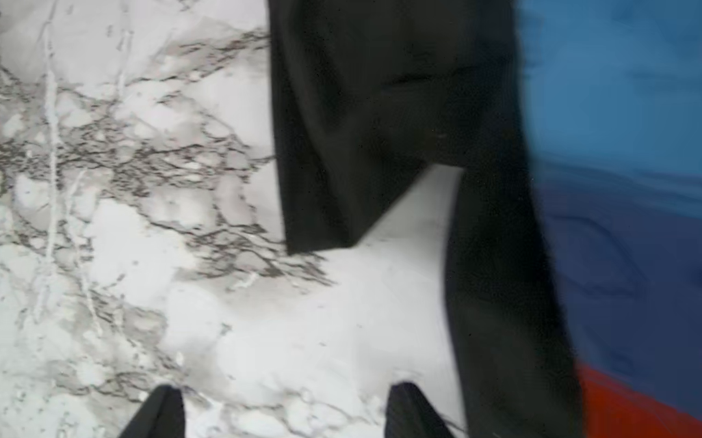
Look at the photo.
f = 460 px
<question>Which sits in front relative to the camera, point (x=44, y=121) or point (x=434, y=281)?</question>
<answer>point (x=434, y=281)</answer>
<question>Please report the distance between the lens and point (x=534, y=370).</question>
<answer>approximately 160 millimetres</answer>
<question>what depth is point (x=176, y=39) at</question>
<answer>approximately 217 millimetres</answer>
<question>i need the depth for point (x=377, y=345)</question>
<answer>approximately 188 millimetres</answer>
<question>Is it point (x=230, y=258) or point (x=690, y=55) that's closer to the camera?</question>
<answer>point (x=690, y=55)</answer>
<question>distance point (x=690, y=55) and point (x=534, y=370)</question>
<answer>approximately 104 millimetres</answer>
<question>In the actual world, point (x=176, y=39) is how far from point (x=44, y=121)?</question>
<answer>approximately 89 millimetres</answer>
